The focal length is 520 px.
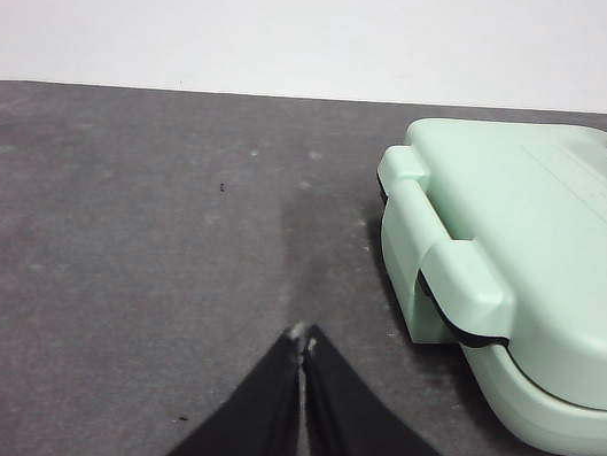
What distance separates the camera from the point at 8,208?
40.4cm

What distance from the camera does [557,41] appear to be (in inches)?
27.65

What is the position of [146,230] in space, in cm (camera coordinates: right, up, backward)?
(-11.9, -0.2, -39.5)

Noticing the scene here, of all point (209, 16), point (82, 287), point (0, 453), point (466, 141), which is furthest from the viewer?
point (209, 16)

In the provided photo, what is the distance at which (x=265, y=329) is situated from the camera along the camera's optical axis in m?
0.315

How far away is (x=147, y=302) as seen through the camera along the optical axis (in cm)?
32.6

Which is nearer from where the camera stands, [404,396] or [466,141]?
[404,396]

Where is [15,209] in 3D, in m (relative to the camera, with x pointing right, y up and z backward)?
(-0.222, 0.014, -0.403)

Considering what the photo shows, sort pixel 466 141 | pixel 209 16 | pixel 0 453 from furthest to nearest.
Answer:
1. pixel 209 16
2. pixel 466 141
3. pixel 0 453

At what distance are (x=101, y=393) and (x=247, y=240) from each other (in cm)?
16.0

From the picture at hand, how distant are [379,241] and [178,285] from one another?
158mm

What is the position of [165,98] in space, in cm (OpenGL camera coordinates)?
(-17.6, 16.6, -66.3)

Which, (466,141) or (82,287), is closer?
(82,287)

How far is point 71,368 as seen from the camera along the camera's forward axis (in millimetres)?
278

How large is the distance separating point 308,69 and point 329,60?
0.031 meters

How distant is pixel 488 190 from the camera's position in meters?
0.298

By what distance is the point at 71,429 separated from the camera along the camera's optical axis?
9.75 inches

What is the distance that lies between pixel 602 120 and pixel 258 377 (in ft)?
2.559

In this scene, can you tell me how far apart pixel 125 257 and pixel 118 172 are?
0.137 m

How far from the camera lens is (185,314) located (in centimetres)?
32.0

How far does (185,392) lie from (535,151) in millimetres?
272

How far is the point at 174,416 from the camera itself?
0.848 ft

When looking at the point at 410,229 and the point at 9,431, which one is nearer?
the point at 9,431
